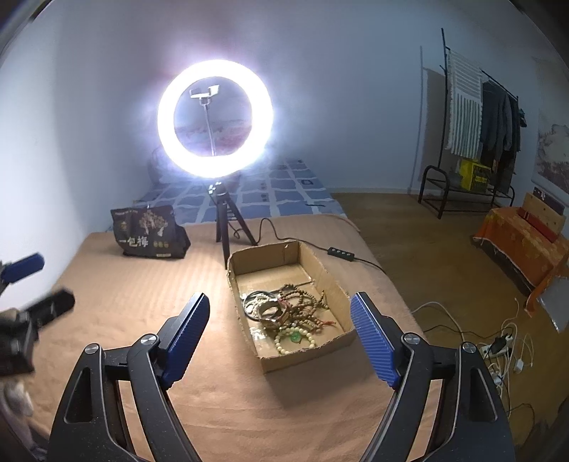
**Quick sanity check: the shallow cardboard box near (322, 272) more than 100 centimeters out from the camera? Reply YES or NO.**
NO

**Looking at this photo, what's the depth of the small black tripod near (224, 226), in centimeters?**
Approximately 51.1 centimeters.

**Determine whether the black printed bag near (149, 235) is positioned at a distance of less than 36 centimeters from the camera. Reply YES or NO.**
NO

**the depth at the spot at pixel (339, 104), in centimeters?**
Around 147.0 centimeters.

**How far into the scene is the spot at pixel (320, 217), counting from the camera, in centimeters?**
It's about 74.1 centimeters away.

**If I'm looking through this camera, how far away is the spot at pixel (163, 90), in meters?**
I'd estimate 1.132 meters.

